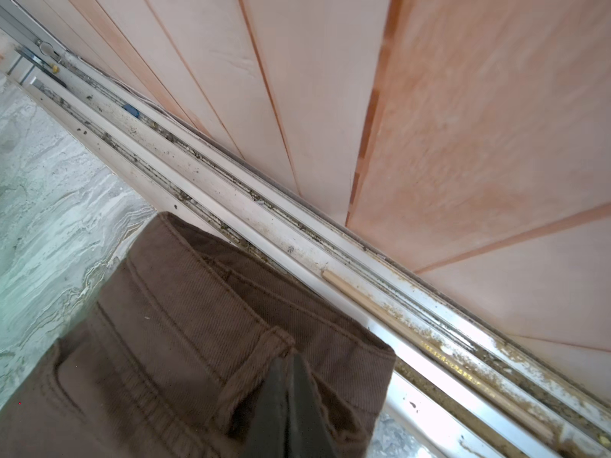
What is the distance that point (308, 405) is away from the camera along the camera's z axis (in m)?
0.07

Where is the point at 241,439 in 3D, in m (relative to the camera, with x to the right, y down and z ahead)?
(-0.029, 0.088, 0.114)

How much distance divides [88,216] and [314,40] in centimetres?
23.5

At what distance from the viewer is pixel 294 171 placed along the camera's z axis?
193mm

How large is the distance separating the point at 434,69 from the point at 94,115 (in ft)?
1.07

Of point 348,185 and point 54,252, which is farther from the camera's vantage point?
point 54,252

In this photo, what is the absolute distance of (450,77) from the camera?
2.57 inches

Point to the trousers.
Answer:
(179, 337)

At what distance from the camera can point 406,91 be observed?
0.248ft

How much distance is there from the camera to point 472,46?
57 mm

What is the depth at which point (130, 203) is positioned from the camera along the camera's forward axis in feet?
0.67

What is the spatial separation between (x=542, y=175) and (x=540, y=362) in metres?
0.19

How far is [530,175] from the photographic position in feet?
0.25

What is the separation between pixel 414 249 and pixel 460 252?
35 millimetres

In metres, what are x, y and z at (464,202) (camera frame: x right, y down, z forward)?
(0.060, -0.010, 0.103)

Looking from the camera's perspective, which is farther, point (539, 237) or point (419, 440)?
point (419, 440)

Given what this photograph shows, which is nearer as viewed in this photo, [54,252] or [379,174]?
[379,174]

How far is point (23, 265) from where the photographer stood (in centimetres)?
20.5
